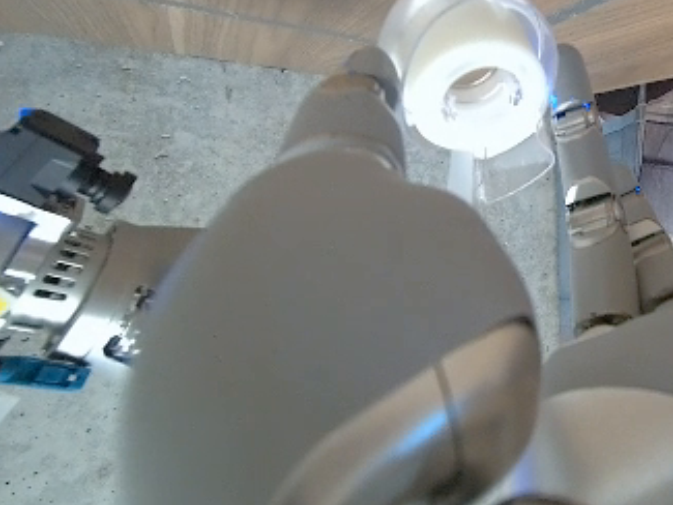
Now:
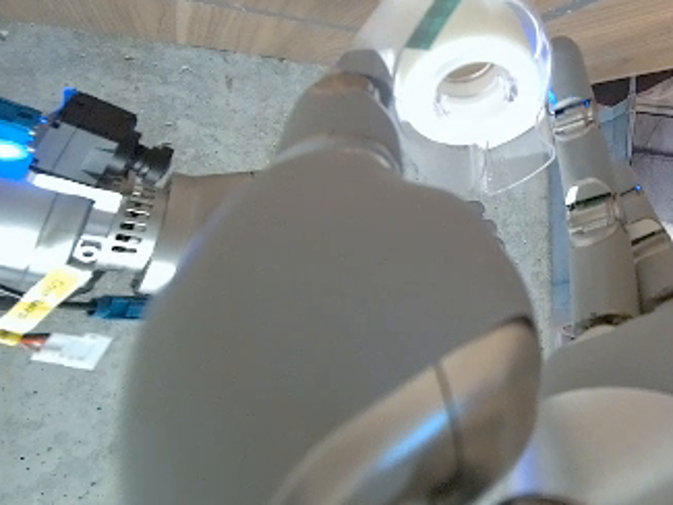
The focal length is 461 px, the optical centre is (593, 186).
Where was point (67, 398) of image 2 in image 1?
[55, 420]
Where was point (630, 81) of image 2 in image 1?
[639, 90]
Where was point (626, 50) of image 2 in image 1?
[634, 56]
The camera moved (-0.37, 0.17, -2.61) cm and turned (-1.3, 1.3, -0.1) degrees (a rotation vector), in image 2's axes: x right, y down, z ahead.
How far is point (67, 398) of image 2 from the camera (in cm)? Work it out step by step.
In image 1: (55, 420)
Lens distortion: small, but non-square pixels can throw off triangulation
Depth by eye ≈ 52.0 cm
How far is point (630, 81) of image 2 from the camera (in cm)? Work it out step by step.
In image 1: (639, 90)
Lens distortion: small, but non-square pixels can throw off triangulation
Depth by eye ≈ 73.8 cm
